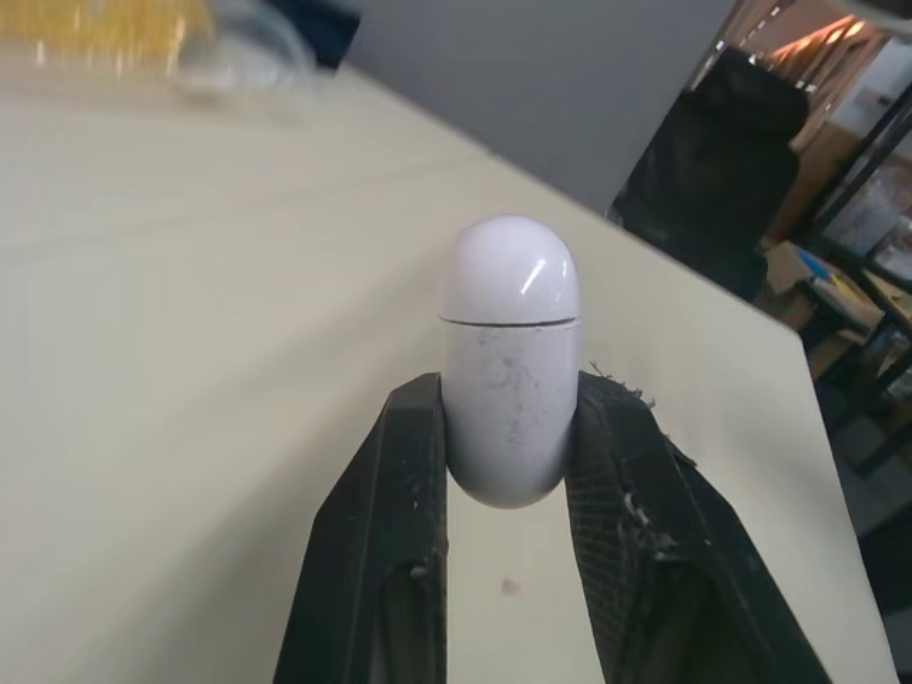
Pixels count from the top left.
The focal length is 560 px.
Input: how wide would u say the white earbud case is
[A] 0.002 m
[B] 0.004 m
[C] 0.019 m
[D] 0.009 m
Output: C
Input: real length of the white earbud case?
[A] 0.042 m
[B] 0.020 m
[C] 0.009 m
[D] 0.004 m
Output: A
